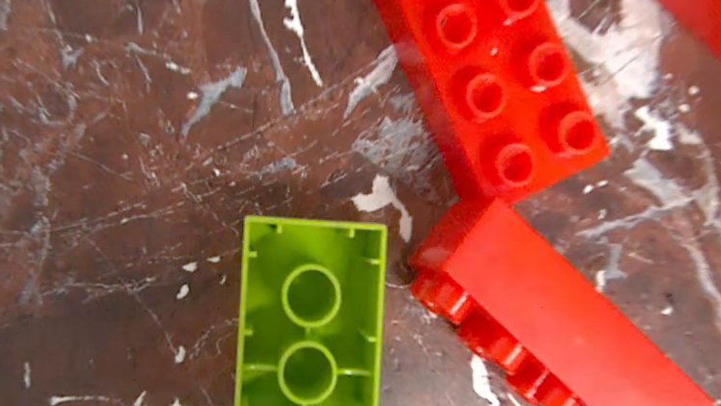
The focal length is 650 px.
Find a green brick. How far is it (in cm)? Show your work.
Pixel: (308, 343)
Edges: (238, 372), (379, 379)
Size in pixels = sqrt((379 - 238)**2 + (379 - 372)**2) = 141 px
True size ~ 3.2 cm
Depth = focal length * true size / size in pixels = 650 * 3.2 / 141 = 14.8 cm
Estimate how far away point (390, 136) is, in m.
0.17
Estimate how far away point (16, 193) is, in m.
0.16
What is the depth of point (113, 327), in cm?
16.1
